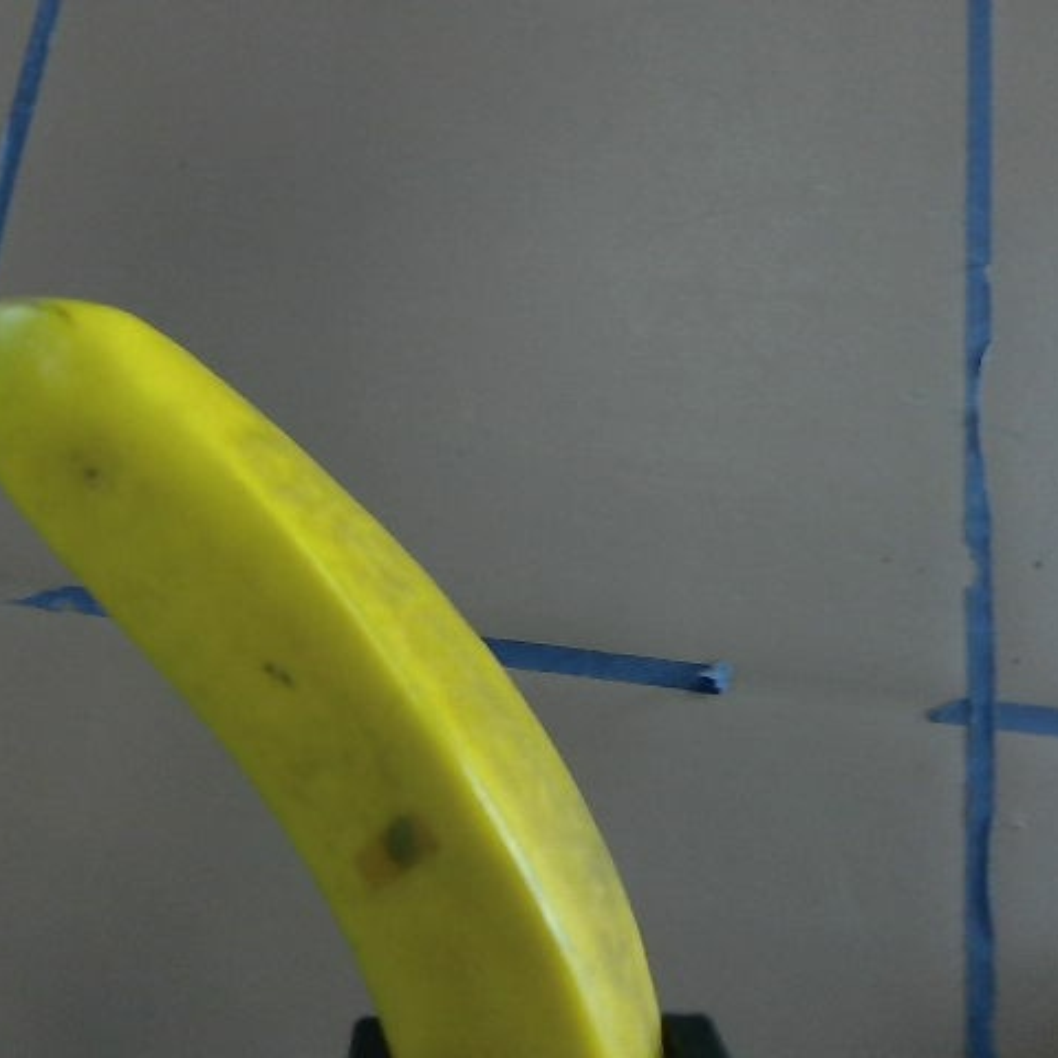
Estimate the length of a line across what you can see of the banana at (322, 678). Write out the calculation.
Physical size ≈ 3.2 cm
Opposite edges: (225, 746), (444, 595)
Apparent size = √((444 − 225)² + (746 − 595)²) = 266 px
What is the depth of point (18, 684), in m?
0.374
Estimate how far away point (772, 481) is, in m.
0.384
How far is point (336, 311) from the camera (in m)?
0.407
